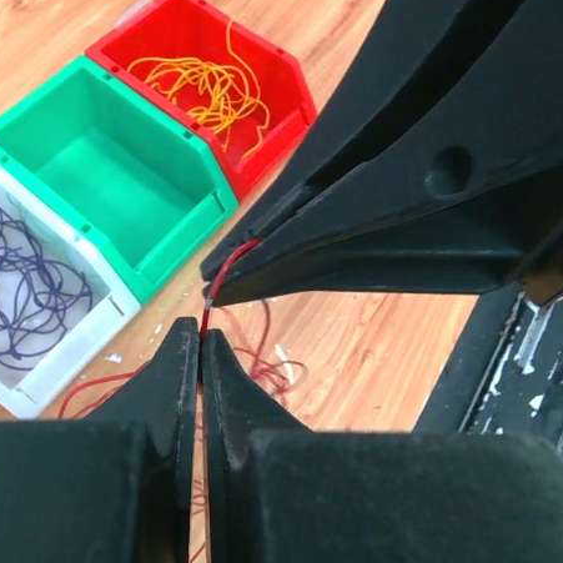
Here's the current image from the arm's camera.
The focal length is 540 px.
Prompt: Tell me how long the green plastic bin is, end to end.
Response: About 18.3 cm

